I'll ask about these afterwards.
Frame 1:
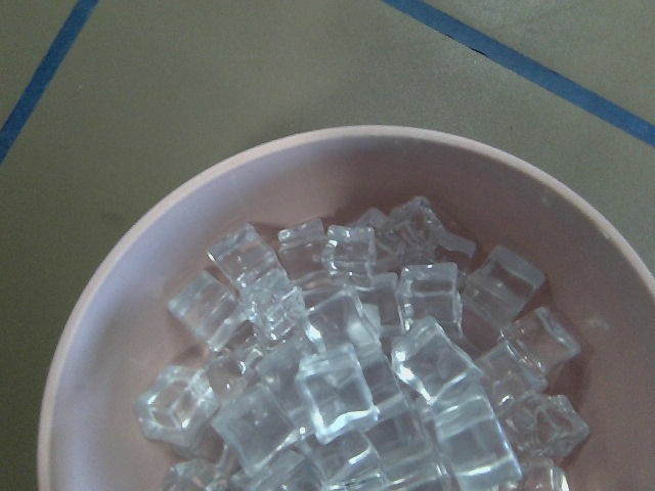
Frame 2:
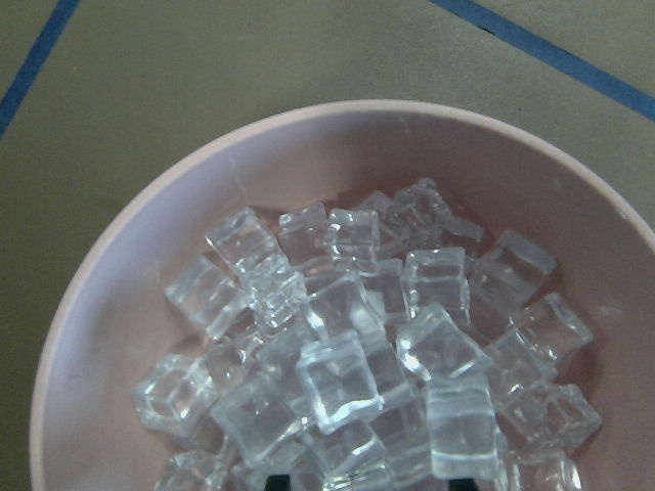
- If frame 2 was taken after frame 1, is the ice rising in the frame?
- yes
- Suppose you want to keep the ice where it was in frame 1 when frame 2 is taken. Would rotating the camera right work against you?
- yes
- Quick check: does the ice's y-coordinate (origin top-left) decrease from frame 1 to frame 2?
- yes
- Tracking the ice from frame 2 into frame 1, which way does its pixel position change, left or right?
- right
